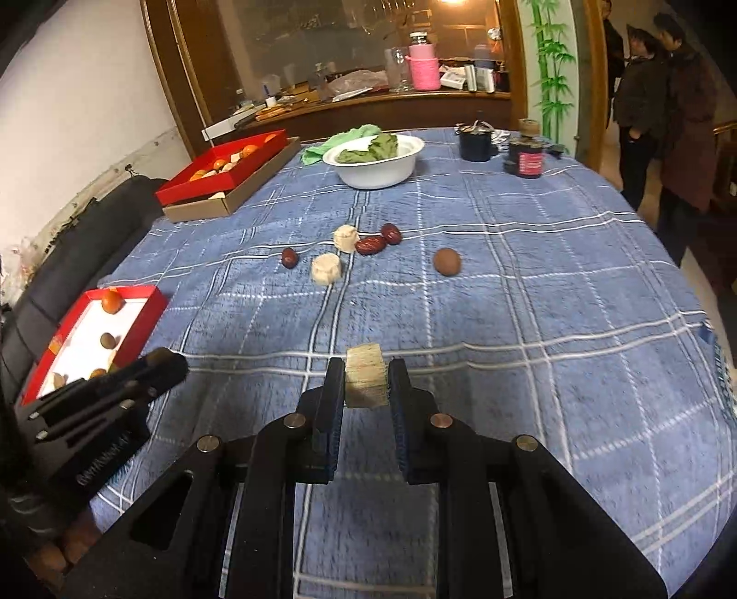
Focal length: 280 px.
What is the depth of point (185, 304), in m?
0.291
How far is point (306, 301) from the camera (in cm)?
25.4
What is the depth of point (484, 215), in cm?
29.8
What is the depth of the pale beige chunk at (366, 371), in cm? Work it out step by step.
Actual size ≈ 2.7 cm
Opposite edges: (366, 344), (366, 408)
Size in the image = 408 - 344 = 64 px
Depth = focal length · actual size / size in the image = 280 · 2.7 / 64 = 11.8 cm
